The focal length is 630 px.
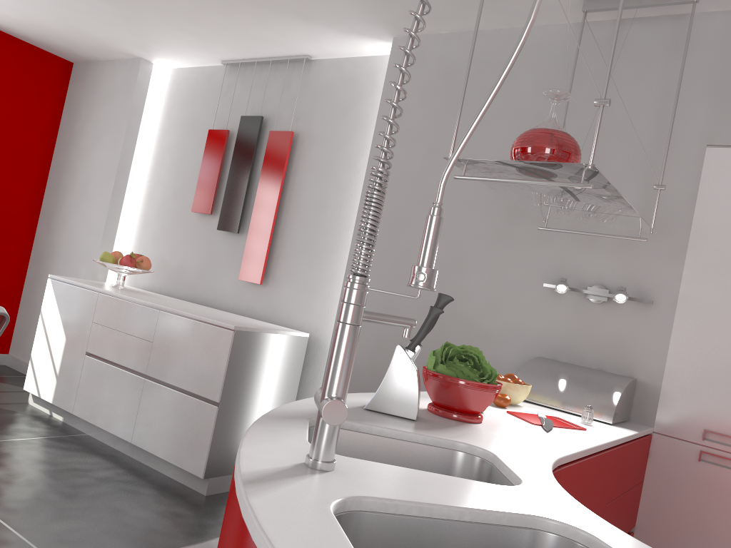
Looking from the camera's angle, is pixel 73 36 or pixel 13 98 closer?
pixel 73 36

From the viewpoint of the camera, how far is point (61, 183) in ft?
17.1

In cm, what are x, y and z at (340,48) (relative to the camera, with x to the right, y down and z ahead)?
(-15, -137, 384)

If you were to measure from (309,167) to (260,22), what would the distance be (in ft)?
2.92

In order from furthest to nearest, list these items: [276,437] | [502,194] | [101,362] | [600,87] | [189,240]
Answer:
[189,240] > [101,362] > [600,87] > [502,194] > [276,437]

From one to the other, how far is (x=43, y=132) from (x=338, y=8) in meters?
3.20

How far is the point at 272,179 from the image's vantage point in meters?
4.08

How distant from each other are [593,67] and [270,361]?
219cm

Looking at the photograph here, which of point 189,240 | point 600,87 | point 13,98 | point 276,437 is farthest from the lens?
point 13,98

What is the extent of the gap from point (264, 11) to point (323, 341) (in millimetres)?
1899

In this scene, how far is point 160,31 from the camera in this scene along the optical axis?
4165 mm

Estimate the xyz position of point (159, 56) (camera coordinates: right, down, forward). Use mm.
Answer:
(-1534, -1619, 4714)

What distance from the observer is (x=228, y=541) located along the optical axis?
85 centimetres

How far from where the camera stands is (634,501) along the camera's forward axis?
241cm

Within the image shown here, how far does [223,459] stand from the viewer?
330 cm

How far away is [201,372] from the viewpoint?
3.30m

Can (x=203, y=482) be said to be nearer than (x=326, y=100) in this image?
Yes

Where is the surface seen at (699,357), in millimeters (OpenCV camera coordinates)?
(1296, 326, 2459)

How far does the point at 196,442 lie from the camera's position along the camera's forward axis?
3249 millimetres

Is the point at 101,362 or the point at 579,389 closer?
the point at 579,389

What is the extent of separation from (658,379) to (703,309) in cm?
32

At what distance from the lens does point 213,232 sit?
4.41 m

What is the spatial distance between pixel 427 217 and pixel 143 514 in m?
2.48
